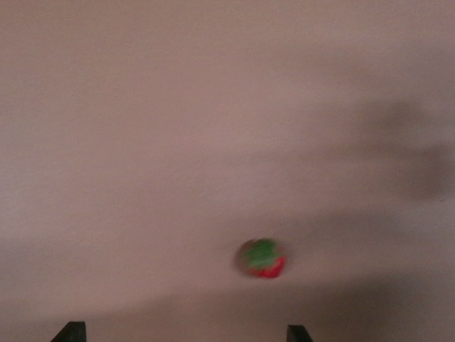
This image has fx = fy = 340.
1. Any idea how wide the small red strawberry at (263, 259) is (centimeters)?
I'd estimate 3.7 centimeters.
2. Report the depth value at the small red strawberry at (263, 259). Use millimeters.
It's 268 millimeters away.
